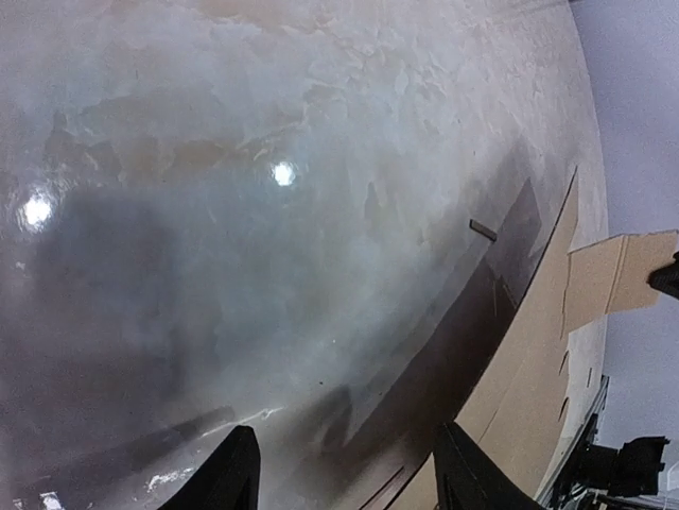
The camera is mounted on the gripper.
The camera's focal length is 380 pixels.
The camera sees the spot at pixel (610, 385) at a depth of 22.9 inches.
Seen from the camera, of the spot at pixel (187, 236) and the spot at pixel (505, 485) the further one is the spot at pixel (187, 236).
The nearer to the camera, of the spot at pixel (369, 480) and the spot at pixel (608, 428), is the spot at pixel (369, 480).
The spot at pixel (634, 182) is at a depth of 19.4 inches.
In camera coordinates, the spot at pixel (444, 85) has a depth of 7.0 inches.
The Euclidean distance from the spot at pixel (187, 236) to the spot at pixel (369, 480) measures 5.1 inches.
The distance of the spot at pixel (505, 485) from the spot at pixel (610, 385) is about 29.8 inches.
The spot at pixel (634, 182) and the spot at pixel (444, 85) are 21.5 inches apart.
